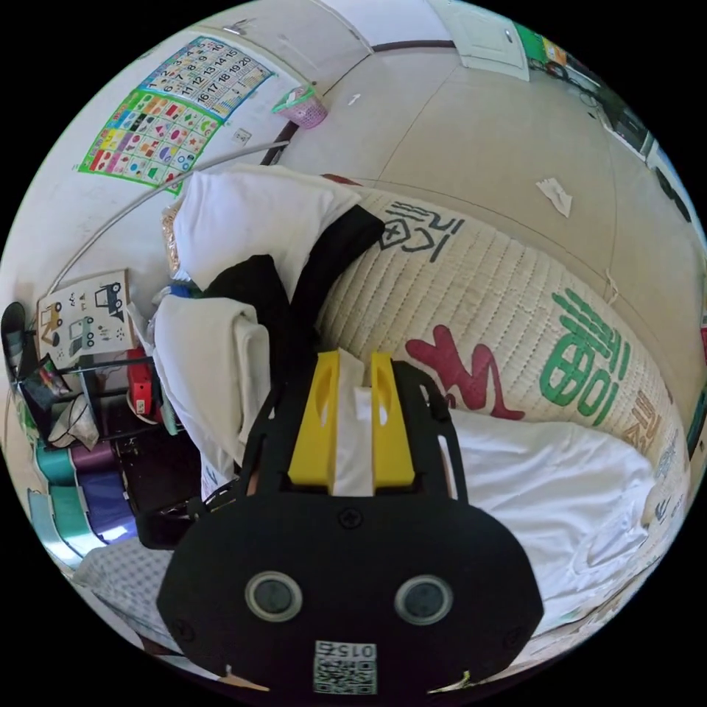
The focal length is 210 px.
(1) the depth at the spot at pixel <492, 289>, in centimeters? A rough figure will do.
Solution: 12 centimeters.
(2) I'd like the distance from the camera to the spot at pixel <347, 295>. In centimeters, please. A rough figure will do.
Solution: 17 centimeters.
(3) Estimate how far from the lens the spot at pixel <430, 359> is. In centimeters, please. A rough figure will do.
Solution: 14 centimeters.
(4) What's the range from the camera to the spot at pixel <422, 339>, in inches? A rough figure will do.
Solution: 6 inches.
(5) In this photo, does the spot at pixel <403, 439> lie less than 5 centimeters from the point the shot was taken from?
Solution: No.
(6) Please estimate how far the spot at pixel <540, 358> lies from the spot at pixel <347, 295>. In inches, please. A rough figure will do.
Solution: 6 inches.
